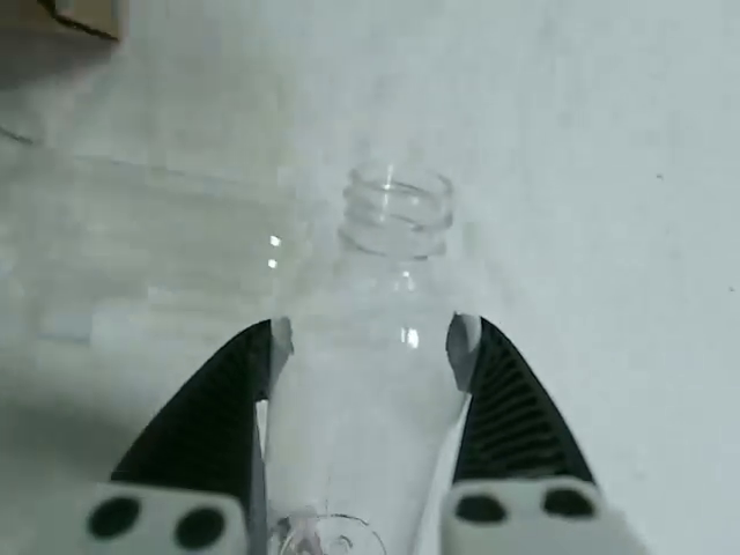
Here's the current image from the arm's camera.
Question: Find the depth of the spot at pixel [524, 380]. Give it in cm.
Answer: 11.0 centimetres

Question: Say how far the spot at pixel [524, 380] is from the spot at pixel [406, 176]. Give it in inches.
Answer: 4.8 inches

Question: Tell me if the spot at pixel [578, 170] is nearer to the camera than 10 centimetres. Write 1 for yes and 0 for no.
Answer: 0

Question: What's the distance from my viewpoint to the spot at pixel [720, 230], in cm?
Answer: 22.7 centimetres

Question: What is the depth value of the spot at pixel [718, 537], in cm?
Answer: 27.3 centimetres

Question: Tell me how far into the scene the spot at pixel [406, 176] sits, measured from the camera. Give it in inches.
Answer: 8.4 inches

